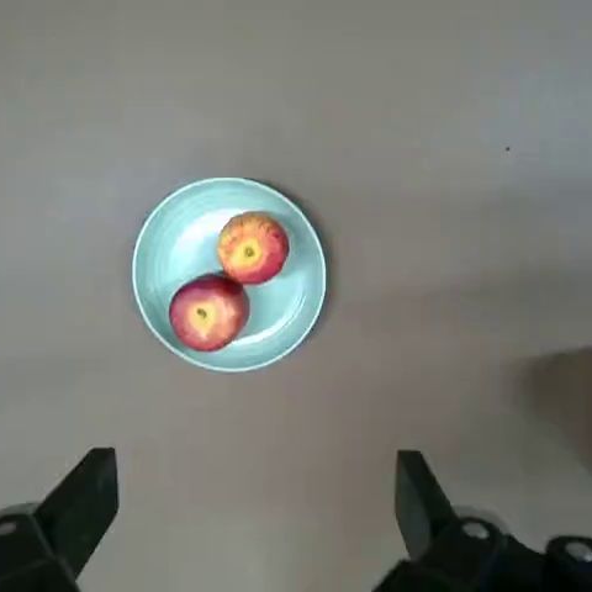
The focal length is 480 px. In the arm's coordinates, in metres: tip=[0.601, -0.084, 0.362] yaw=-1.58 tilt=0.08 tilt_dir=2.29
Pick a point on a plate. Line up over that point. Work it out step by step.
Plate: at (290, 308)
Going straight down, the gripper lands at: (301, 291)
Gap right in the picture ≈ -0.012 m
Gap up in the picture ≈ -0.019 m
Picture right, in the arm's axes = (cos(yaw), sin(yaw)) = (cos(-1.58), sin(-1.58)) = (-0.009, -1.000)
Picture up, in the arm's axes = (-sin(yaw), cos(yaw)) = (1.000, -0.009)
Move = gap right · picture right + gap up · picture up = -0.012 · (-0.009, -1.000) + (-0.019) · (1.000, -0.009) = (-0.019, 0.012) m
Target = tip + move = (0.601, -0.084) + (-0.019, 0.012) = (0.582, -0.072) m
Distance to move = √((-0.019)² + 0.012²) = 0.022 m
Already lined up (within 0.02 m)? 0.022 ≥ 0.02, so no
